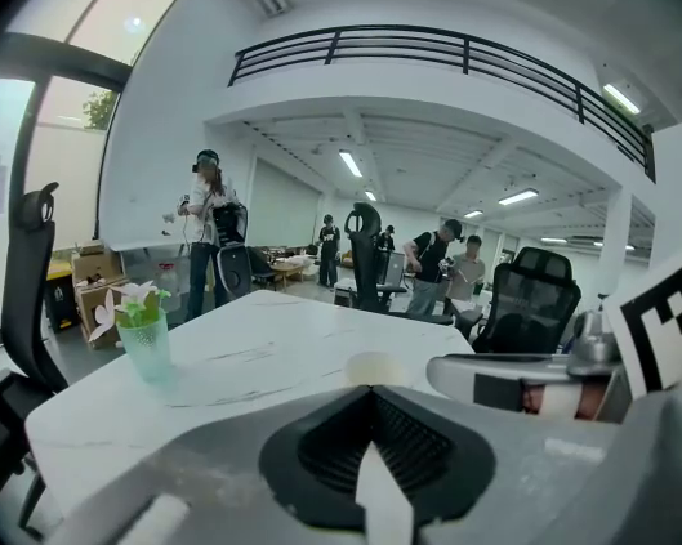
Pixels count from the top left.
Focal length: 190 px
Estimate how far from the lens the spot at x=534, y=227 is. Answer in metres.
3.52
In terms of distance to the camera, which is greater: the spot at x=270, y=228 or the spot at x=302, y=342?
spot at x=270, y=228
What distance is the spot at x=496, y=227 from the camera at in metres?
4.10
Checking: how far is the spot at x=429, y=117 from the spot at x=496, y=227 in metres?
3.90
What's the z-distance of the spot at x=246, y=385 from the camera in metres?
0.30
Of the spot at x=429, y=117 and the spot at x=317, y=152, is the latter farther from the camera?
yes
